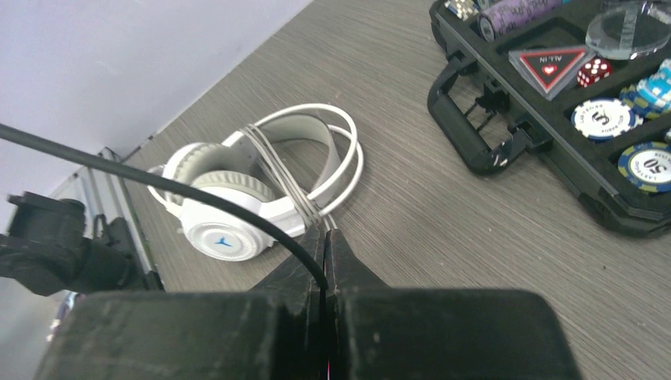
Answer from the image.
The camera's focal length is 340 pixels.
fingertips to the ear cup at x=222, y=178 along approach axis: 14 cm
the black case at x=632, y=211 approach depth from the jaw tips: 6 cm
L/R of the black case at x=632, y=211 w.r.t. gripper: right
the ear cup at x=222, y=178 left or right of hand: left
